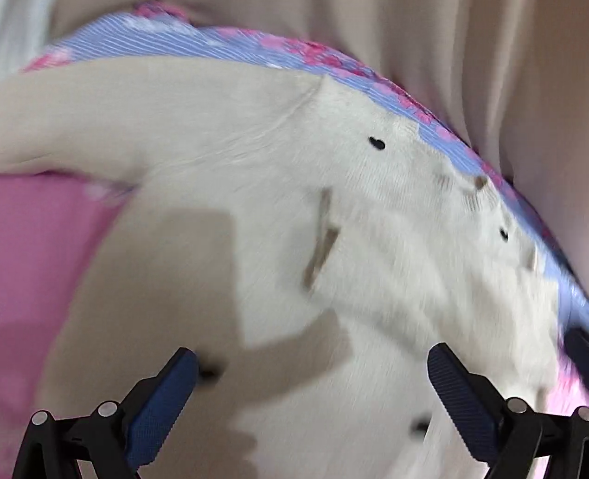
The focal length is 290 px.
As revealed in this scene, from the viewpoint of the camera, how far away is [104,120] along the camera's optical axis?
0.16 meters

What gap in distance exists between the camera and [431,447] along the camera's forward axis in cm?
14.6

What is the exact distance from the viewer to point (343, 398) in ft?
0.47

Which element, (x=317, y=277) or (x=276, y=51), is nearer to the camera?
(x=317, y=277)

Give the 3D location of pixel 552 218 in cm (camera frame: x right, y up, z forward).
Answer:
(52.6, 6.0, 40.8)

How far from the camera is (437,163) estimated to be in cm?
27.1

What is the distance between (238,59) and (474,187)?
0.30m

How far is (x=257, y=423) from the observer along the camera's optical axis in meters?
0.12

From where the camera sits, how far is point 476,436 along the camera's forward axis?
0.06 m

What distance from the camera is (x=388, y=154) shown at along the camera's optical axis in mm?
244

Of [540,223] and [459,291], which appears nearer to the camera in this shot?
[459,291]

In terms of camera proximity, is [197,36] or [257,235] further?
[197,36]

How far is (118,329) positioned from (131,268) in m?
0.03

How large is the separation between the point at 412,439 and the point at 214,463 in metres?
0.13

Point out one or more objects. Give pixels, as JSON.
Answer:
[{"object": "pink floral bed sheet", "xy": [10, 264]}]

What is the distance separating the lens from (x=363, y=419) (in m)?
0.14

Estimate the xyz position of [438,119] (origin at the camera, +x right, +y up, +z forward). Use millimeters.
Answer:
(234, 205, 402)

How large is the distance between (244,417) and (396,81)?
0.49 metres
